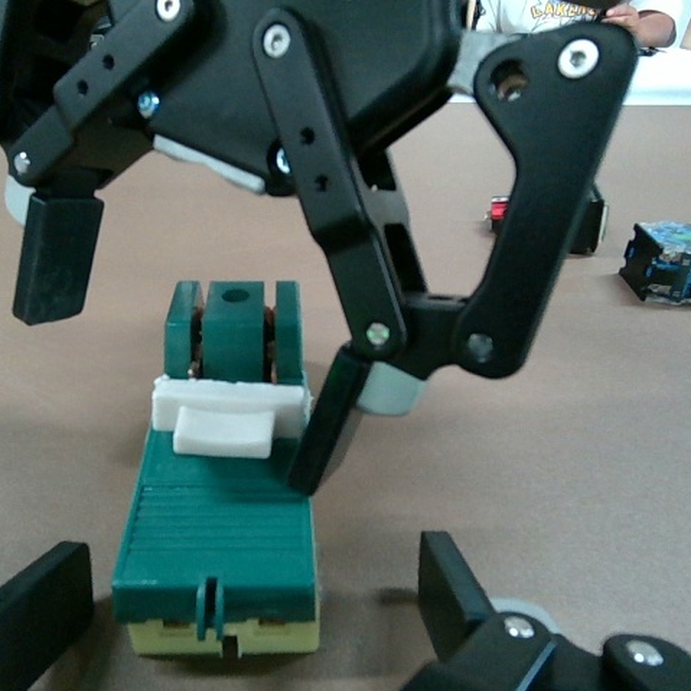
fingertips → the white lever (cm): 5
